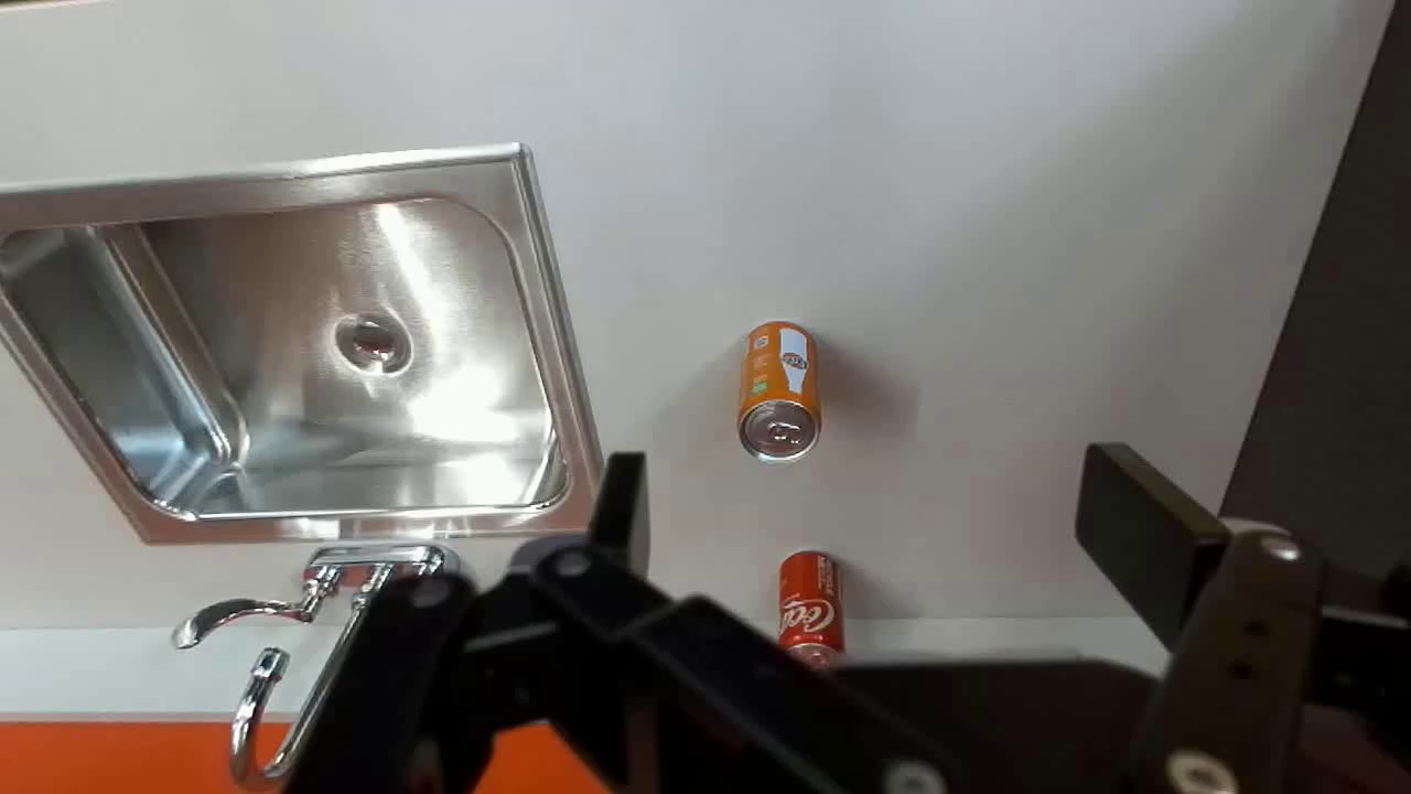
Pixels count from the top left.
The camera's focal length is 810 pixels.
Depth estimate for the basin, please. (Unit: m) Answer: 0.701 m
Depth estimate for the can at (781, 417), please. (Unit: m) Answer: 0.533 m
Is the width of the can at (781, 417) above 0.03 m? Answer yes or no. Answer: Yes
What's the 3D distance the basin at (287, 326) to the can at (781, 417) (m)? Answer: 0.453 m
